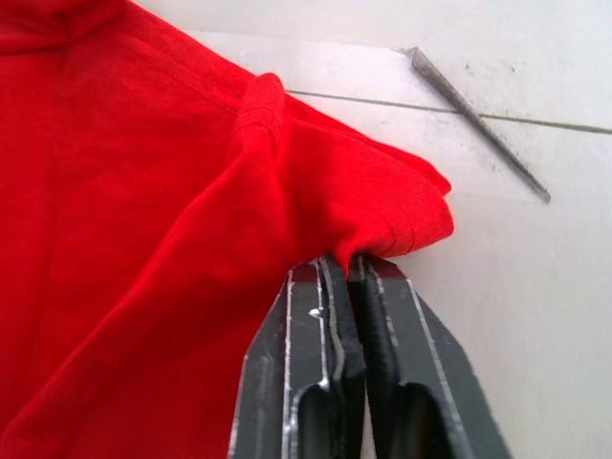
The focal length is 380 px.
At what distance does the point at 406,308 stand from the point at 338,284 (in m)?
0.014

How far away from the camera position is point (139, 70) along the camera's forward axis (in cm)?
13.4

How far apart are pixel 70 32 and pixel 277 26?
0.076 m

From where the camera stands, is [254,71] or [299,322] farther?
[254,71]

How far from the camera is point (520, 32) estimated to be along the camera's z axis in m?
0.138

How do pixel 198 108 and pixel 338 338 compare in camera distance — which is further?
pixel 198 108

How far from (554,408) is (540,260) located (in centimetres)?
3.9

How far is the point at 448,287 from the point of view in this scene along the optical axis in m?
0.103

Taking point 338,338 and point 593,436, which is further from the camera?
point 593,436

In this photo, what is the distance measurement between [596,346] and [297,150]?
0.311 ft

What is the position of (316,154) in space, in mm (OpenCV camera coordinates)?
(3, -20, 104)

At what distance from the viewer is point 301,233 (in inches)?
3.88

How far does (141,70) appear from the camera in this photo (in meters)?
0.134

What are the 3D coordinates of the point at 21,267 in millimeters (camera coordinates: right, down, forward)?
(-83, 12, 108)

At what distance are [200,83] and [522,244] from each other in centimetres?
11.7

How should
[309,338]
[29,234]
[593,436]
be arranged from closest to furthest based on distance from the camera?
[309,338] < [593,436] < [29,234]

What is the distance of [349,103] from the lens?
0.432ft

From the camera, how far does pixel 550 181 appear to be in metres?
0.119

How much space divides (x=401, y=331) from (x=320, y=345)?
0.014 metres

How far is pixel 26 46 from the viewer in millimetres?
136

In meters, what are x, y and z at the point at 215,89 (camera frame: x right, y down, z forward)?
(-0.031, -0.048, 0.130)

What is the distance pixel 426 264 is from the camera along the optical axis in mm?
106

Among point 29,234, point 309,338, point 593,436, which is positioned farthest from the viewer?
point 29,234
